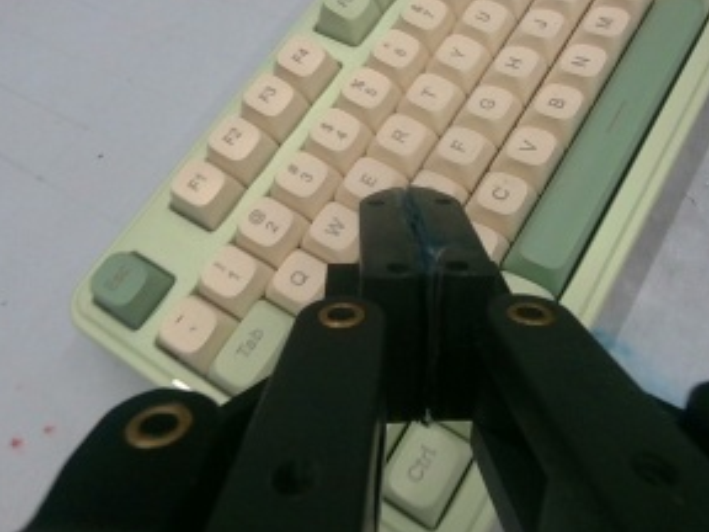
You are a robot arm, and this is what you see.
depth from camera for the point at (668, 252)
Close to 16.9 cm.
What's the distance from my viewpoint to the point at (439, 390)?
Approximately 8.8 cm.
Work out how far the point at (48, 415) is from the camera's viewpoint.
19.0 cm from the camera.
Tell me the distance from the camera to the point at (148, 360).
I'd say 16.0 cm.
